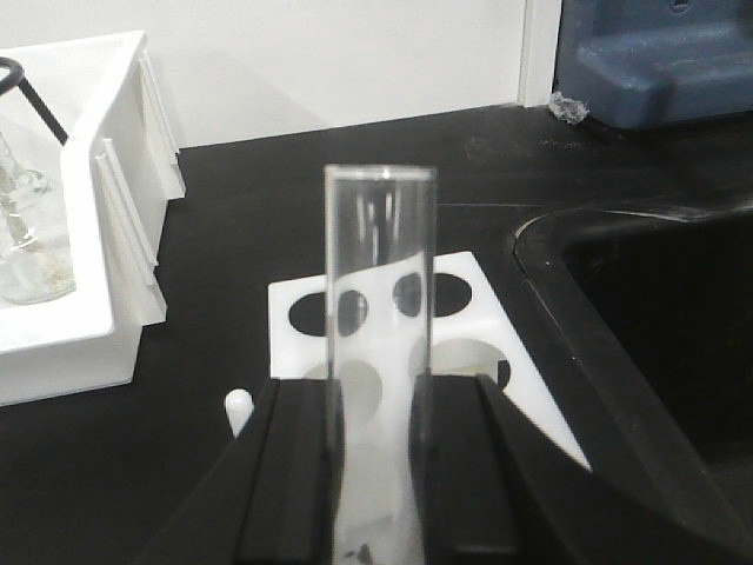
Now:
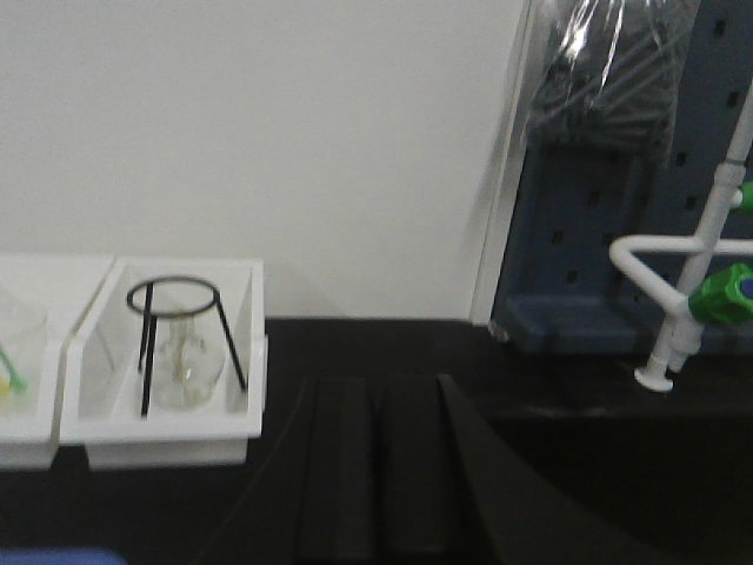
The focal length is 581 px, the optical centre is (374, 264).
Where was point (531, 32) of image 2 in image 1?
out of view
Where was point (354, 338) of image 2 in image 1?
[337, 153]
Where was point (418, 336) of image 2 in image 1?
[438, 135]
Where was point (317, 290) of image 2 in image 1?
[268, 88]
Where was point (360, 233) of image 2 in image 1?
out of view
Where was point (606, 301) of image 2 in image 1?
[742, 30]
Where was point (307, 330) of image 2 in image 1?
[264, 153]
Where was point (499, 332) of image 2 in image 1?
[569, 107]
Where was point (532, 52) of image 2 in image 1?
out of view
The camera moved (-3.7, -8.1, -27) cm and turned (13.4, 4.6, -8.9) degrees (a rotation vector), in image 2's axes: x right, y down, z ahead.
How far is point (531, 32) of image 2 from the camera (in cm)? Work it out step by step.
In image 1: out of view, so can't triangulate
Estimated depth ≈ 66.6 cm
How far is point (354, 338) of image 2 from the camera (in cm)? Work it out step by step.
In image 1: (337, 153)
Lens distortion: small
With the camera's turn undone = (337, 153) rotated by (-13.4, -4.6, 8.9) degrees = (298, 282)
Parallax in x = 298 - 354 = -56 px
Pixels from centre = 298 - 374 = -76 px
Depth = (focal length * move right - pixels from centre * move ahead) / parallax = (581 * (-3.7) - (-76) * (-27)) / (-56) = (-2149.7 - 2052) / (-56) = -4201.7 / (-56) = 75.0 cm
